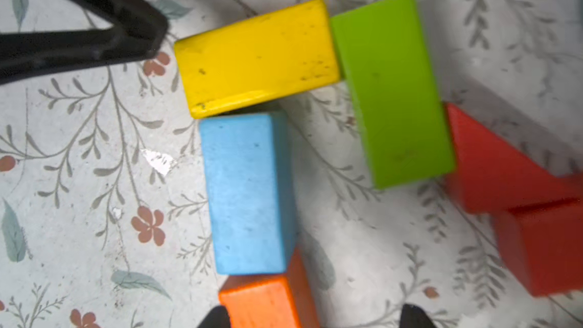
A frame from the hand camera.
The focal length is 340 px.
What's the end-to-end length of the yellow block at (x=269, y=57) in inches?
approx. 2.2 inches
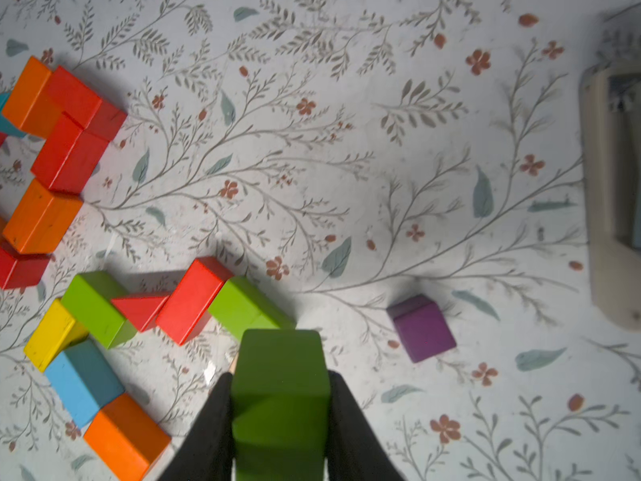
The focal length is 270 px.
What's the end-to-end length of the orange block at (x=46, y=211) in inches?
approx. 2.4 inches
